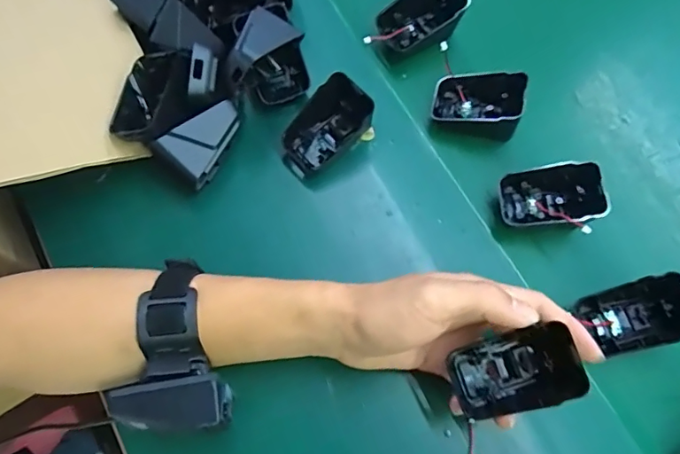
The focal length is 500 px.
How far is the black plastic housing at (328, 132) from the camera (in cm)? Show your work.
Edge pixels: (287, 166), (363, 90)
Physical size: about 8.2 cm
Size in pixels = sqrt((363 - 287)^2 + (166 - 90)^2) = 107 px
Depth = focal length * physical size / size in pixels = 500 * 8.2 / 107 = 38.3 cm
